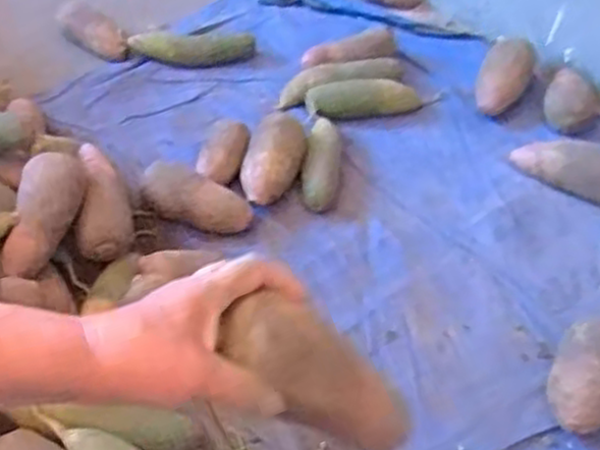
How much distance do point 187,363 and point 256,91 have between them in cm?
88.1

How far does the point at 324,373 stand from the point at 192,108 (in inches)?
32.74

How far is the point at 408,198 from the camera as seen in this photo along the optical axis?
3.553 feet

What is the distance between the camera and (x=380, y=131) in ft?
3.857

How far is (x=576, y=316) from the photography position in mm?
987

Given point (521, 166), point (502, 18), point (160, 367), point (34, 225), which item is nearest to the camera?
point (160, 367)

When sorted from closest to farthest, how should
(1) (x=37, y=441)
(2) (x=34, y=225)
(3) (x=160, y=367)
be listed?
(3) (x=160, y=367) → (1) (x=37, y=441) → (2) (x=34, y=225)

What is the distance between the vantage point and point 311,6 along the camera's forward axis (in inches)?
54.35

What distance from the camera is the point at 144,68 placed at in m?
1.221

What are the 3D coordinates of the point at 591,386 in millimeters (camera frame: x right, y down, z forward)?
(301, 169, 851)

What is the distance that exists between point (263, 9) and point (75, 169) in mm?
614

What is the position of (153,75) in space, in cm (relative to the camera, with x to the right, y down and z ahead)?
(-24.1, -24.5, 121.8)

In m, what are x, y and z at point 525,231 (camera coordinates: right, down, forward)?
(0.297, 0.008, 1.070)

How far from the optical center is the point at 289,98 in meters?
1.189

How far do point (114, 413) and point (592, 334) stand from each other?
53.2cm

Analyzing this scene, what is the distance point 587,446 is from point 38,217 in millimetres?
662

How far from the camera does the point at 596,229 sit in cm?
107.1

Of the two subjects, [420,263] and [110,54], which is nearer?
[420,263]

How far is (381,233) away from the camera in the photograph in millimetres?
1044

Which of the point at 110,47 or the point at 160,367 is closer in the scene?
the point at 160,367

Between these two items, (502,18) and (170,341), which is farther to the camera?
(502,18)

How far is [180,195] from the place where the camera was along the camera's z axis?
1.016m

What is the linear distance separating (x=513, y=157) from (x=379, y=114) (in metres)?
0.204
